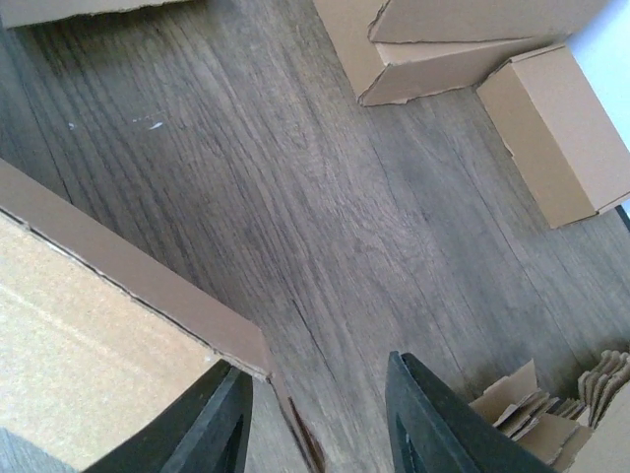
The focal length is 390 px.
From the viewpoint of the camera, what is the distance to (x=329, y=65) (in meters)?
0.391

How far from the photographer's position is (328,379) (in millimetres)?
316

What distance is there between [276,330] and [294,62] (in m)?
0.259

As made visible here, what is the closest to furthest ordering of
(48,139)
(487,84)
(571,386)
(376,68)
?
1. (48,139)
2. (376,68)
3. (571,386)
4. (487,84)

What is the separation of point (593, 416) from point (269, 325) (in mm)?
306

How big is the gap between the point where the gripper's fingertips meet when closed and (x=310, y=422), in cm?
23.7

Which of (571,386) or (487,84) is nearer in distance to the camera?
(571,386)

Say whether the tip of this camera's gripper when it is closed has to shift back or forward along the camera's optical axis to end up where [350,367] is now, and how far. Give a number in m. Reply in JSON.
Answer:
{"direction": "forward", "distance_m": 0.228}

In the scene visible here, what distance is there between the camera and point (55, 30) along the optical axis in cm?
32.3

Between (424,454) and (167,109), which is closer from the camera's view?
(424,454)

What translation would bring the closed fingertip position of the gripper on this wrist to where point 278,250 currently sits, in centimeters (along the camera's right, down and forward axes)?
(-3.2, -2.2, 23.5)

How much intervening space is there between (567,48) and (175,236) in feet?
1.511

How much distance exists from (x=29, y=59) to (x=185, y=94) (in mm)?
124

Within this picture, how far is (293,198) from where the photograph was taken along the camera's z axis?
34.6cm

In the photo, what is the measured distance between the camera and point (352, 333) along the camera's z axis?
1.086 feet

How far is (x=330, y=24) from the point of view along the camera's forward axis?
1.272ft

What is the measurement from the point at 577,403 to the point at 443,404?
0.369m

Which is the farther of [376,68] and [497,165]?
[497,165]

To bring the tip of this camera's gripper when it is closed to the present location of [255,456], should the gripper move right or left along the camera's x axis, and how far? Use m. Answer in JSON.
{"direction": "left", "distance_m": 0.045}

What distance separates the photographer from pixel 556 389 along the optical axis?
1.221 ft

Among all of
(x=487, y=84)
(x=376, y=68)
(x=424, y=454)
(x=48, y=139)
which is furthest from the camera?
(x=487, y=84)

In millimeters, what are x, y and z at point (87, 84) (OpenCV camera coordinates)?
(-190, -128, 319)

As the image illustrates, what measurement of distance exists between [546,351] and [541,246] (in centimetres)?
10.9

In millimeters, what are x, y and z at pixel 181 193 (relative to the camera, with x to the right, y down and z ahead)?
(-110, -36, 320)

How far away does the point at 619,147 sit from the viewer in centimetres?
40.7

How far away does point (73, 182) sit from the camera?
29.8 centimetres

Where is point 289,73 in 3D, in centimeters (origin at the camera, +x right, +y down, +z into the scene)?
(-2.3, -16.0, 37.6)
